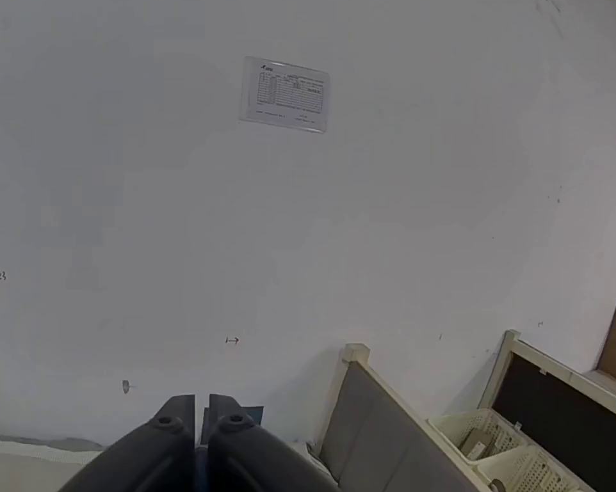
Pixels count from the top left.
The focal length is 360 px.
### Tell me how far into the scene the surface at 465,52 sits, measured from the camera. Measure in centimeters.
I'd say 104.3 centimeters.

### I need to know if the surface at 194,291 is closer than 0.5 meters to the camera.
No.

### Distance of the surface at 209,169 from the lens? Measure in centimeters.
79.5 centimeters, roughly.

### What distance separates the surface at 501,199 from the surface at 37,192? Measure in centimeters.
About 141.5 centimeters, straight-line.

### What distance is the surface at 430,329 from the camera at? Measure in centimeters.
118.0 centimeters.

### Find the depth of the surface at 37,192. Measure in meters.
0.643 meters from the camera.

